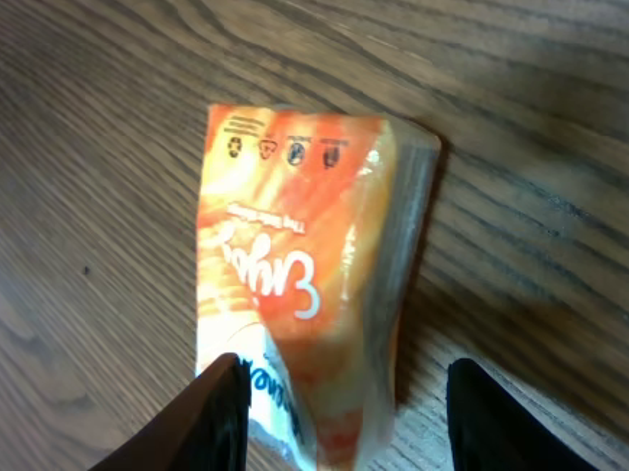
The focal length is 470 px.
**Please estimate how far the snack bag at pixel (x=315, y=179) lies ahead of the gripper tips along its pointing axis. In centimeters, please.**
1.2 cm

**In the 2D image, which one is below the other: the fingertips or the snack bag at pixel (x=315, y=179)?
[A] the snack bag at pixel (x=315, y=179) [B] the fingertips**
[B] the fingertips

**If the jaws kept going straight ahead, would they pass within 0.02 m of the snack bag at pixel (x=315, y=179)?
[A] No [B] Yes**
[A] No

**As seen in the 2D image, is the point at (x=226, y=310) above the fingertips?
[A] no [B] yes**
[B] yes

